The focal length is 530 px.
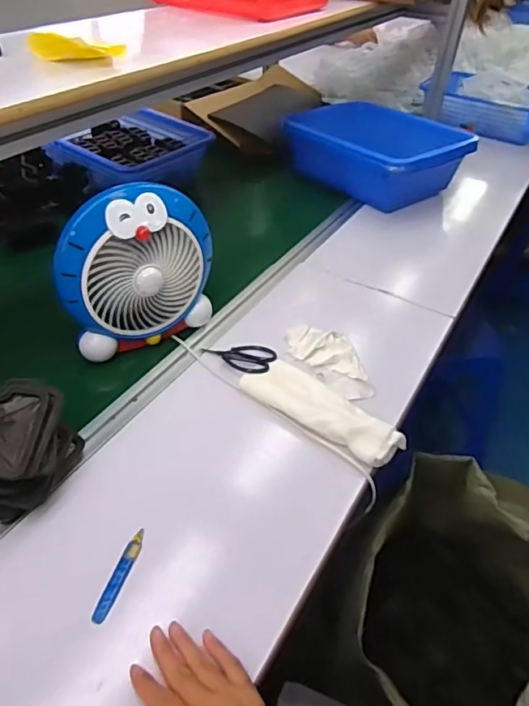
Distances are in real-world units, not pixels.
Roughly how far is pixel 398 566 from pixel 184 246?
0.70 metres

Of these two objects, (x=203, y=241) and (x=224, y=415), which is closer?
(x=203, y=241)

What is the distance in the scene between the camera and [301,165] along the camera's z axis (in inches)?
50.20

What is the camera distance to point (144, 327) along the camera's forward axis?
0.80 m

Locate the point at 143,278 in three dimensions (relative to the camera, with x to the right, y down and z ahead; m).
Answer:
(-0.170, -0.105, 0.735)

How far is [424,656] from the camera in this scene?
93.8 centimetres

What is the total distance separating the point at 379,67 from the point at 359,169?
0.91 metres

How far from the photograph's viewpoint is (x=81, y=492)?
115.8cm

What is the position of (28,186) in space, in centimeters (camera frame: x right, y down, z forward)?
(-47.8, -33.8, 103.7)

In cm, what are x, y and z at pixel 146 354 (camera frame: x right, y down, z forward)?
(-18.8, 0.2, 84.0)

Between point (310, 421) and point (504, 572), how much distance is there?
1.774 feet

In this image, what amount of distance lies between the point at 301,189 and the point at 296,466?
78.0 centimetres

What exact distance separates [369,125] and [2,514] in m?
1.18

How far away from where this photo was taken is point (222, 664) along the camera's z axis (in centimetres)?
50.4

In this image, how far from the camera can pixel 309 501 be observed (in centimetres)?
137.2

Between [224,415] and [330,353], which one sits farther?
[224,415]

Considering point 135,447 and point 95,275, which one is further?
point 135,447

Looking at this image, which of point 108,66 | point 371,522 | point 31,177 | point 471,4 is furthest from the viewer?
point 471,4

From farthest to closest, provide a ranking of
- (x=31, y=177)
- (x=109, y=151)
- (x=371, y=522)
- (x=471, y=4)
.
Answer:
1. (x=471, y=4)
2. (x=109, y=151)
3. (x=31, y=177)
4. (x=371, y=522)

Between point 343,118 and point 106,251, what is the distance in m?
0.86

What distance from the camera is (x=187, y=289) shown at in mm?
798

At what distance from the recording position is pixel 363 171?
1.15 meters

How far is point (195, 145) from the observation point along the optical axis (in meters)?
1.18
